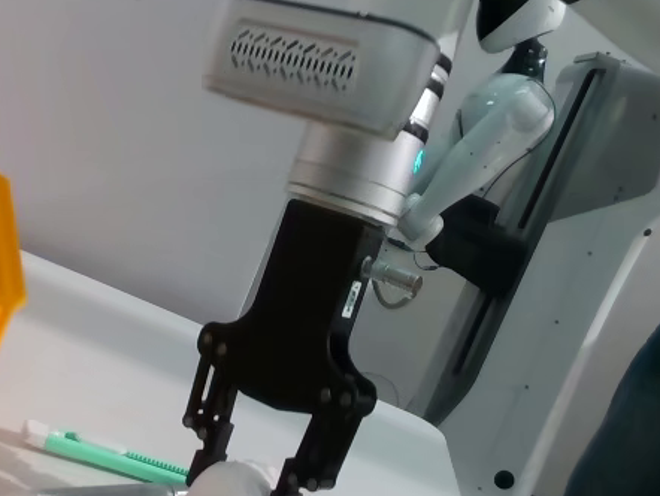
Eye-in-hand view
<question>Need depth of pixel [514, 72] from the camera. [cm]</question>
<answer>202 centimetres</answer>
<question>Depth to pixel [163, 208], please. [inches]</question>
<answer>33 inches</answer>
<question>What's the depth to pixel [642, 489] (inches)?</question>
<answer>58 inches</answer>
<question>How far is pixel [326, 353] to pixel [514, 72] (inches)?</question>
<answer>67 inches</answer>
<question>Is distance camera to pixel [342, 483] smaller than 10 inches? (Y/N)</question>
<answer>N</answer>
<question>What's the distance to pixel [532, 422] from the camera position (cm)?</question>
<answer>203 centimetres</answer>
